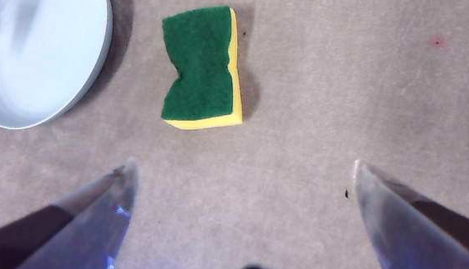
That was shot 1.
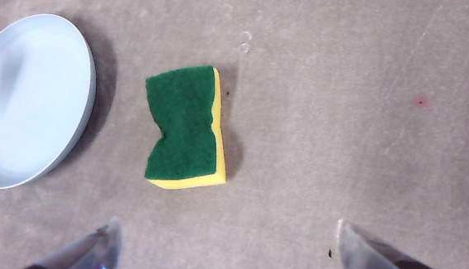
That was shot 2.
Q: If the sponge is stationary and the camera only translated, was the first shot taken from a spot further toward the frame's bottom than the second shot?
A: yes
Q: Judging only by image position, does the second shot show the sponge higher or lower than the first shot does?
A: lower
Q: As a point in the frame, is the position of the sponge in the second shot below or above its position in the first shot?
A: below
